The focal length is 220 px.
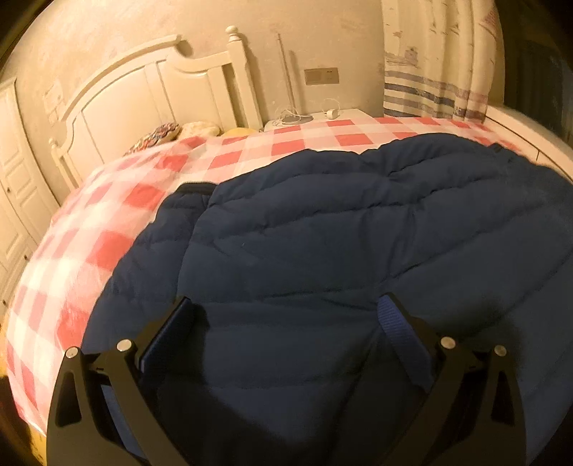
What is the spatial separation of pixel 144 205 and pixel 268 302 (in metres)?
0.26

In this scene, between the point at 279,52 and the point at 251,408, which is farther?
the point at 279,52

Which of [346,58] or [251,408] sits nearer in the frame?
[251,408]

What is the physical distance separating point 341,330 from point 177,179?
13.66 inches

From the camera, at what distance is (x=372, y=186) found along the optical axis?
5.60 inches

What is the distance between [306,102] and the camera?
1.00 metres

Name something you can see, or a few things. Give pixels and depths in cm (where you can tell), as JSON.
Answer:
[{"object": "striped curtain", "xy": [430, 72], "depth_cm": 53.7}, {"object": "large navy quilted jacket", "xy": [340, 233], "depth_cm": 12.8}, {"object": "white headboard", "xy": [161, 90], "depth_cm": 82.4}, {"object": "charger", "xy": [332, 113], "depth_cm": 90.1}, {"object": "red-and-white checked cover", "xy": [90, 233]}]

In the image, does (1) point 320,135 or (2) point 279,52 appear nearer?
(1) point 320,135

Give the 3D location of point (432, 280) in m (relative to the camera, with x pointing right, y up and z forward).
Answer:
(0.089, -0.028, 0.111)

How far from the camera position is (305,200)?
0.471 ft

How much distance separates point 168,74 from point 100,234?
1.05 m

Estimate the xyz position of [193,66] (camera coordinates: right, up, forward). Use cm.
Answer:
(-45.2, 81.6, 77.1)

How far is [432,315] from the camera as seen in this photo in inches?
3.82

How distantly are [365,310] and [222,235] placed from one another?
0.332ft

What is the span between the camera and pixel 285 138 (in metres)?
0.39

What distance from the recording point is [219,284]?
0.12m

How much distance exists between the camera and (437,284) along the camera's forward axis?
0.11 meters

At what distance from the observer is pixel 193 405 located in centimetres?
7.7
